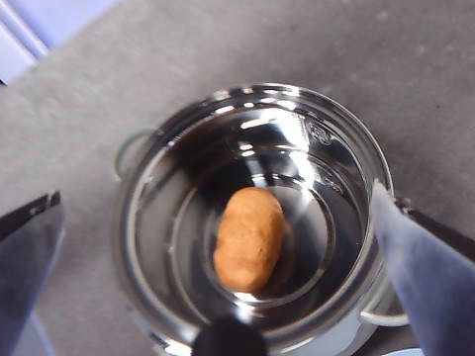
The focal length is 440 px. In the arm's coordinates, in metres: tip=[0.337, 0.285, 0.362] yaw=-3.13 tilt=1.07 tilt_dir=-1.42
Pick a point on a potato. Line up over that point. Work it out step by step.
Potato: pixel (250, 238)
Going straight down, the gripper lands: below the picture
Offset right in the picture ≈ -0.031 m
Offset up in the picture ≈ 0.094 m
Picture right, in the arm's axes = (cos(yaw), sin(yaw)) = (cos(-3.13), sin(-3.13)) = (-1.000, -0.012)
Picture up, in the arm's axes = (-sin(yaw), cos(yaw)) = (0.012, -1.000)
Move = offset right × picture right + offset up × picture up = -0.031 × (-1.000, -0.012) + 0.094 × (0.012, -1.000) = (0.032, -0.094) m
Goal = tip + move = (0.337, 0.285) + (0.032, -0.094) = (0.369, 0.191) m
Distance to move = √(0.032² + (-0.094)²) = 0.099 m
Lined up to begin with (within 0.02 m)? 0.099 ≥ 0.02, so no
